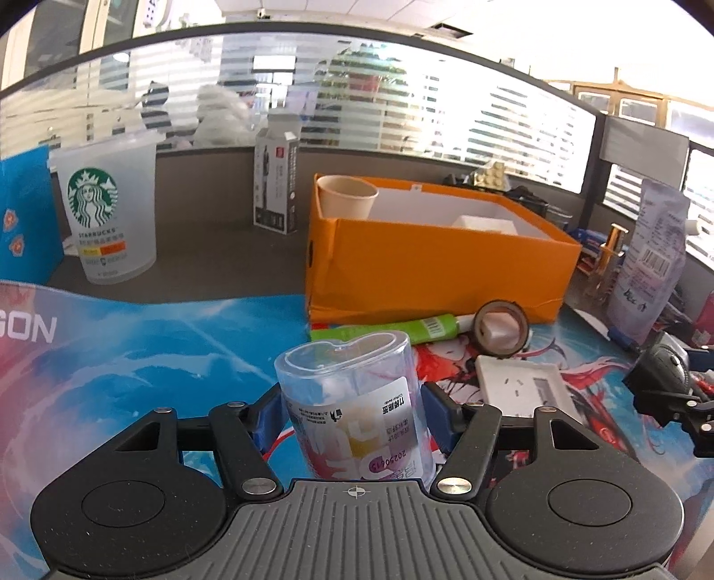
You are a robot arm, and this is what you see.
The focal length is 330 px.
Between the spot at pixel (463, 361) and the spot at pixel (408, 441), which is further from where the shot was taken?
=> The spot at pixel (463, 361) is the more distant one.
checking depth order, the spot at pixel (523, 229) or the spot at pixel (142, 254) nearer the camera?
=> The closer one is the spot at pixel (142, 254).
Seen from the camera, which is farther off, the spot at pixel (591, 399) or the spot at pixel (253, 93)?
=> The spot at pixel (253, 93), by depth.
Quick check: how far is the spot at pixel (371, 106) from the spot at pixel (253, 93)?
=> Around 0.191 m.
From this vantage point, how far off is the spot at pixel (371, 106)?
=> Approximately 0.472 m.
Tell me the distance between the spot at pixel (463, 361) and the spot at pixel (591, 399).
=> The distance is about 0.135 m.
